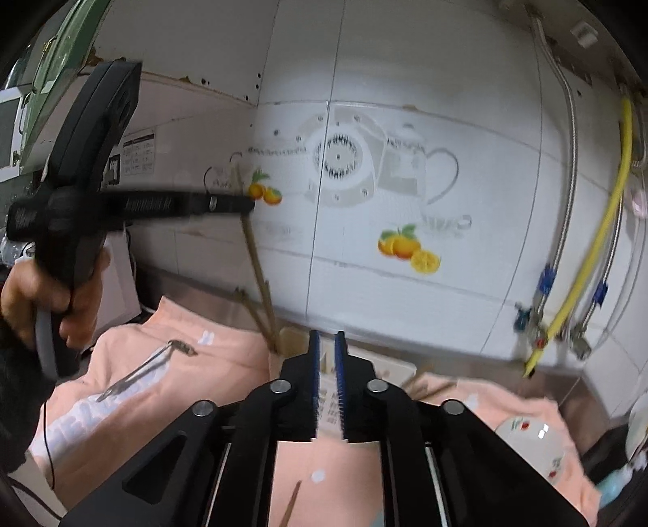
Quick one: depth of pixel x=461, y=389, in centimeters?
36.7cm.
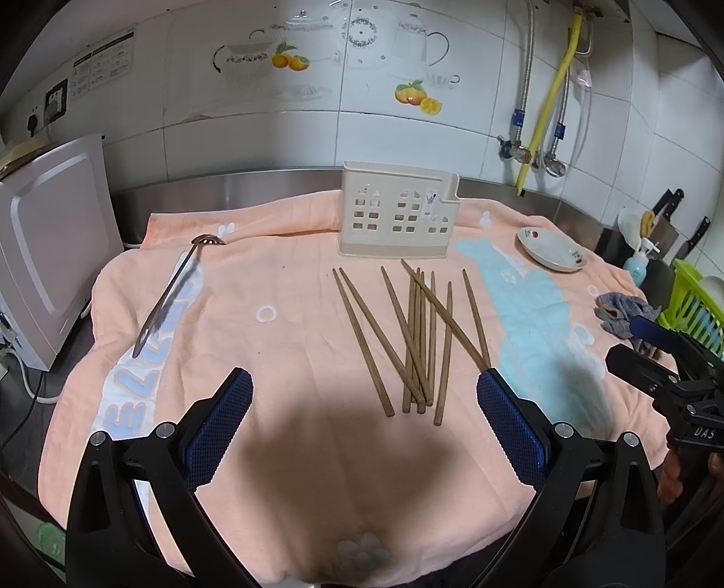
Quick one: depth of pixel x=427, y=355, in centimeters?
29.6cm.
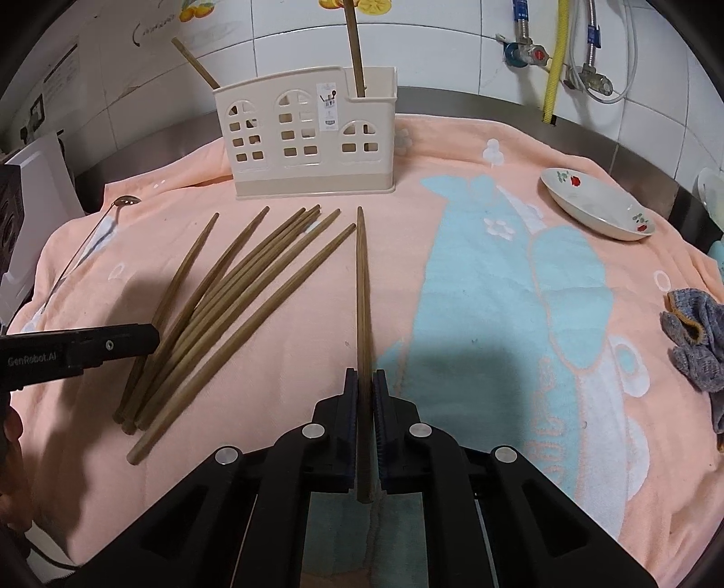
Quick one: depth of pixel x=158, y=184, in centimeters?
35.7cm.
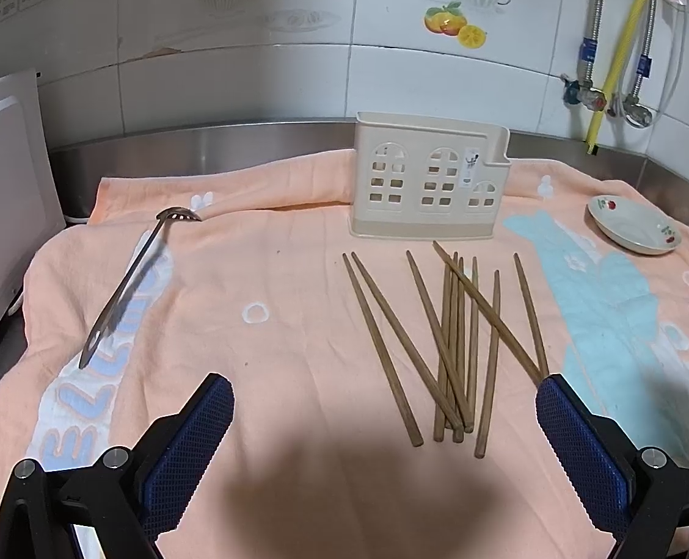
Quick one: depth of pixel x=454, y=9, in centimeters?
41.3cm.
